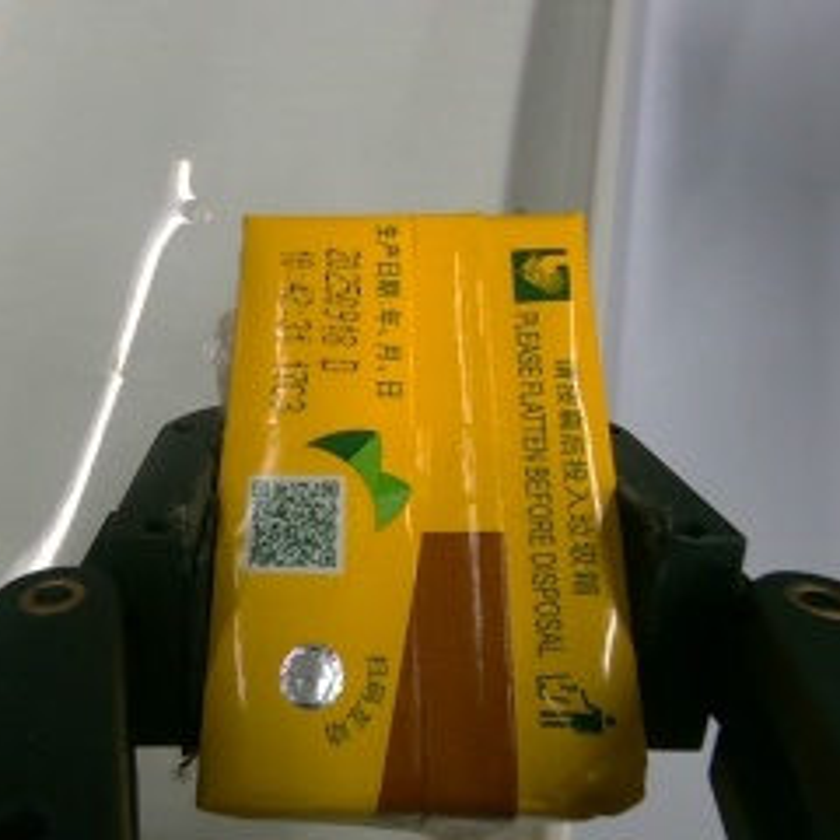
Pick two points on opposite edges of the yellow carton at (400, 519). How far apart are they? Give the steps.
Real span ≈ 4.1 cm
Edge pixels: (222, 519), (614, 519)
Apparent span = 614 − 222 = 392 px
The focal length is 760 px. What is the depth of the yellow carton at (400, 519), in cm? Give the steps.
Depth = focal length × real span ÷ apparent span = 760 × 4.1 ÷ 392 = 7.9 cm
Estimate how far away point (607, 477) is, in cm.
8.1
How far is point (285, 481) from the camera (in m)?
0.082
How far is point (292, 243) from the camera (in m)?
0.093
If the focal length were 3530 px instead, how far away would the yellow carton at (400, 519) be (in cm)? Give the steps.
Depth = focal length × real span ÷ apparent span = 3530 × 4.1 ÷ 392 = 36.9 cm
